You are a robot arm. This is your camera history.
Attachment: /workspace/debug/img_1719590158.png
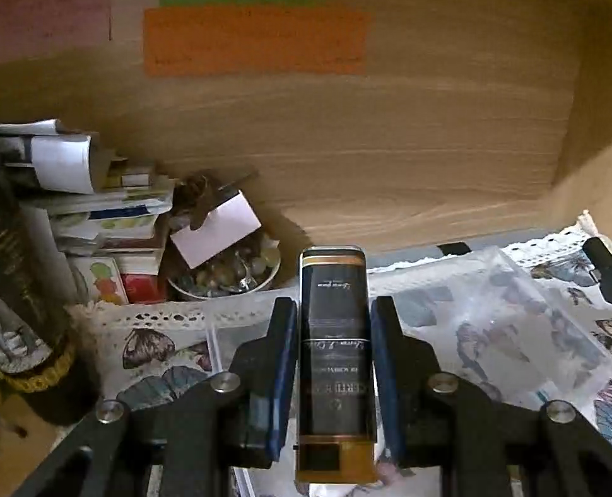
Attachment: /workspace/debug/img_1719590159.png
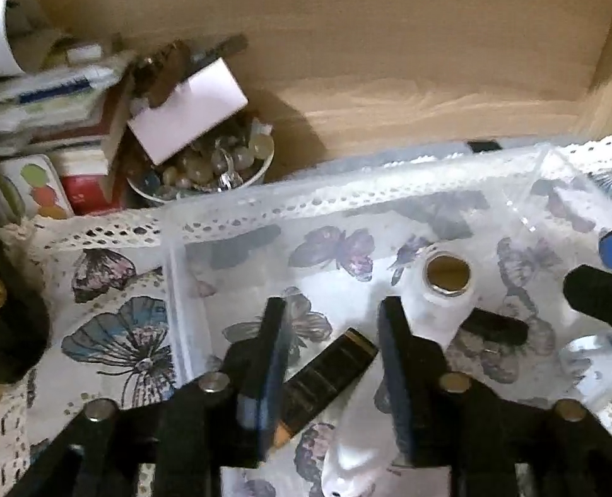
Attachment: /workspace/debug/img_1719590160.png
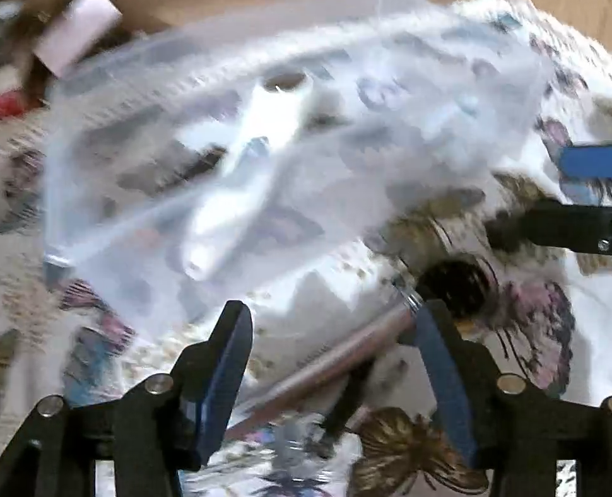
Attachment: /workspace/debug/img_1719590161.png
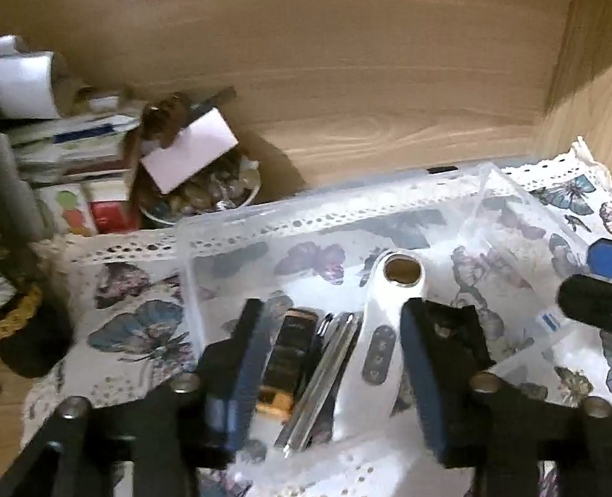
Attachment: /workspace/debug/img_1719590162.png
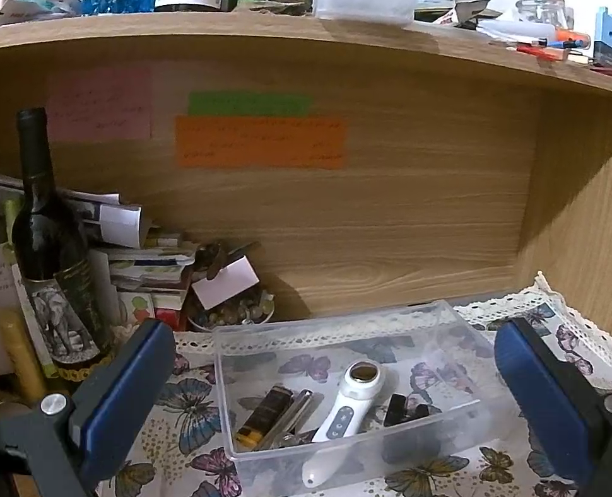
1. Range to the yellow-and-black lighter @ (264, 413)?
about 343 mm
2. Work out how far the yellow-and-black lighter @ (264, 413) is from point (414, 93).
about 416 mm
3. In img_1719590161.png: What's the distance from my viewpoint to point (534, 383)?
about 223 mm
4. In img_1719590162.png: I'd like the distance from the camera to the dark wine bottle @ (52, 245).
about 271 mm
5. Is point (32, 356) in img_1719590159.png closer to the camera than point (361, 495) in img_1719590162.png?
yes
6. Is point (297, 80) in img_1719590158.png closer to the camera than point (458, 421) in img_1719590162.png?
no
